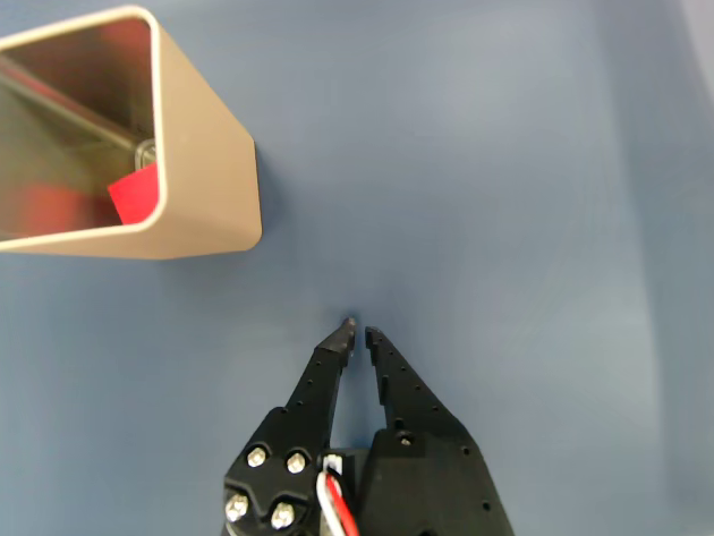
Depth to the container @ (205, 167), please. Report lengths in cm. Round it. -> Roughly 11 cm.
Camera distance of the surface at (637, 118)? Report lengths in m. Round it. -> The camera is 0.17 m from the surface at (637, 118).
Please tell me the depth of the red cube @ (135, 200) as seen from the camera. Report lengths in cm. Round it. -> Roughly 14 cm.
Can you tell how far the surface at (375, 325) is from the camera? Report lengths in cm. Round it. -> Estimated at 17 cm.
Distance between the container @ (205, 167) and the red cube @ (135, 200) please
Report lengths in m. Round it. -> Around 0.06 m, point to point.
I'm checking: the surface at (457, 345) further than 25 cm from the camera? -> no
